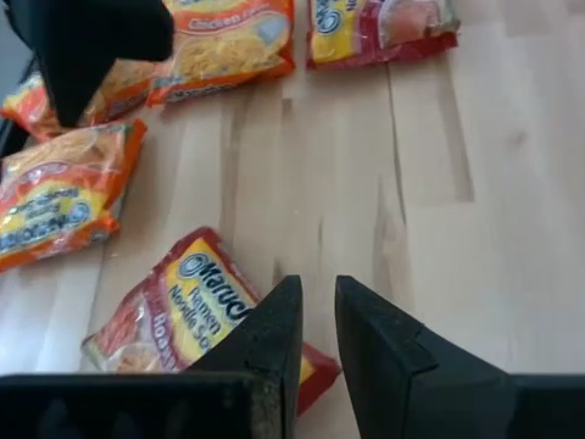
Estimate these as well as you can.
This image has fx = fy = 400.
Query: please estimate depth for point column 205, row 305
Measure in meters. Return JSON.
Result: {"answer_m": 0.223}
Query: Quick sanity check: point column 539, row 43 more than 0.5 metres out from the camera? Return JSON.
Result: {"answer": false}
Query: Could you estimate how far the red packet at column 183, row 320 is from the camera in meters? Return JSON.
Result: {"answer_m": 0.225}
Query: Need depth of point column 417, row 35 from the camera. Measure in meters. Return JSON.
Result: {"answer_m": 0.291}
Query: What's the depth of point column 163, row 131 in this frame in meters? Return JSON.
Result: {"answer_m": 0.346}
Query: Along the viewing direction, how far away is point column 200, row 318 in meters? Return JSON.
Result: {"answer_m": 0.219}
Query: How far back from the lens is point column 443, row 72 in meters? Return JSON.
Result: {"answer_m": 0.298}
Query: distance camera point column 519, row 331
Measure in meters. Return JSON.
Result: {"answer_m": 0.212}
